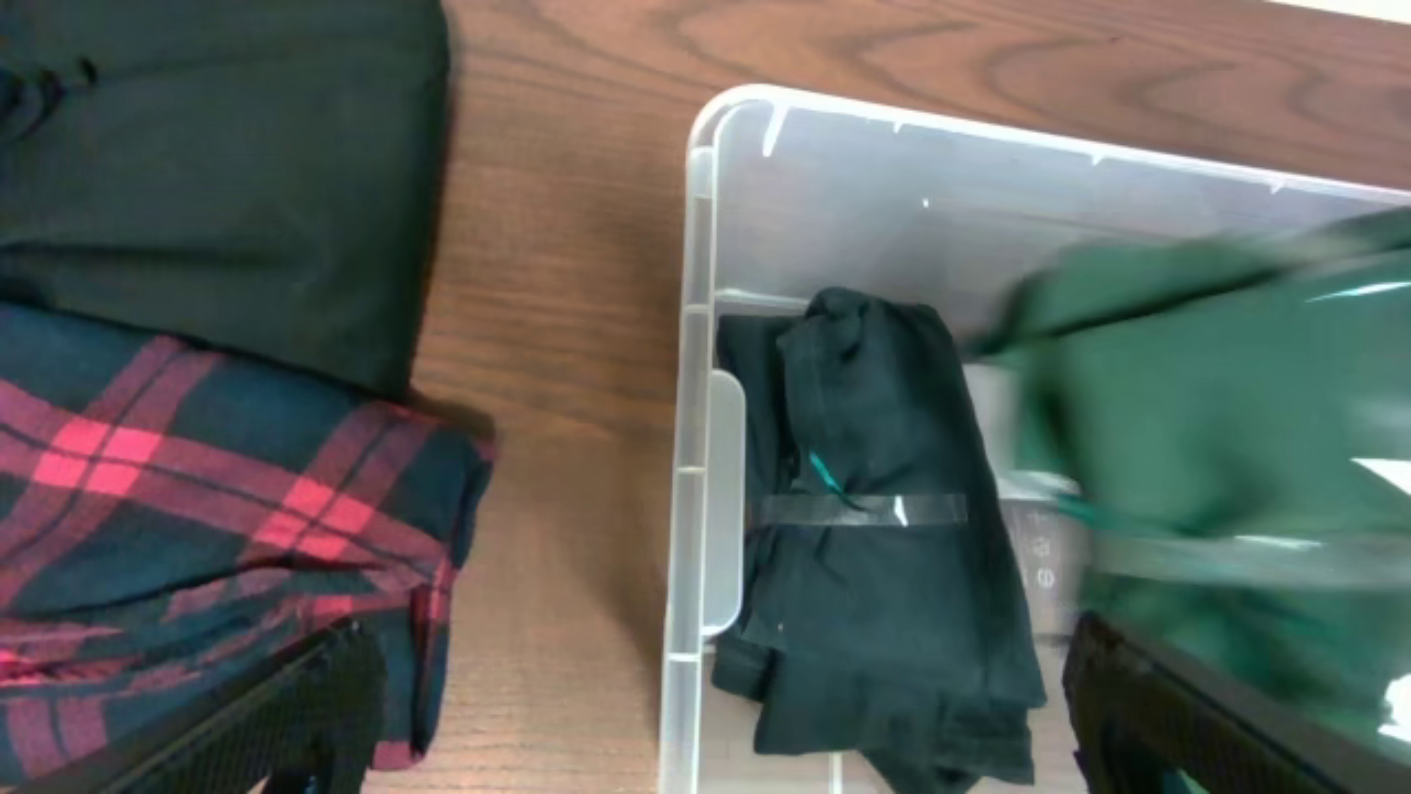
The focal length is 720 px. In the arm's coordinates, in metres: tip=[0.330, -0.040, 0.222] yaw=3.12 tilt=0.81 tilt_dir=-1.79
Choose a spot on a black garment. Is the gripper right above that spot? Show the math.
Black garment: pixel (878, 640)
Going straight down, the gripper lands at: (601, 645)
Gap right in the image ≈ 0.102 m
Gap up in the image ≈ 0.002 m
Image right, in the arm's axes = (cos(yaw), sin(yaw)) = (cos(3.12), sin(3.12)) = (-1.000, 0.022)
Image up, in the arm's axes = (-sin(yaw), cos(yaw)) = (-0.022, -1.000)
Move = gap right × image right + gap up × image up = 0.102 × (-1.000, 0.022) + 0.002 × (-0.022, -1.000) = (-0.102, 0.000) m
Target = tip + move = (0.330, -0.040) + (-0.102, 0.000) = (0.228, -0.040) m
Length of the move = √((-0.102)² + 0.000²) = 0.102 m
Lined up (within 0.02 m)? 0.102 ≥ 0.02, so no
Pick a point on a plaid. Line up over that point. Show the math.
Plaid: pixel (237, 503)
Going straight down, the gripper lands at: (601, 645)
Gap right in the image ≈ -0.135 m
Gap up in the image ≈ 0.046 m
Image right, in the arm's axes = (cos(yaw), sin(yaw)) = (cos(3.12), sin(3.12)) = (-1.000, 0.022)
Image up, in the arm's axes = (-sin(yaw), cos(yaw)) = (-0.022, -1.000)
Move = gap right × image right + gap up × image up = -0.135 × (-1.000, 0.022) + 0.046 × (-0.022, -1.000) = (0.134, -0.049) m
Target = tip + move = (0.330, -0.040) + (0.134, -0.049) = (0.464, -0.089) m
Length of the move = √(0.134² + (-0.049)²) = 0.143 m
Lined up to begin with (within 0.02 m)? 0.143 ≥ 0.02, so no
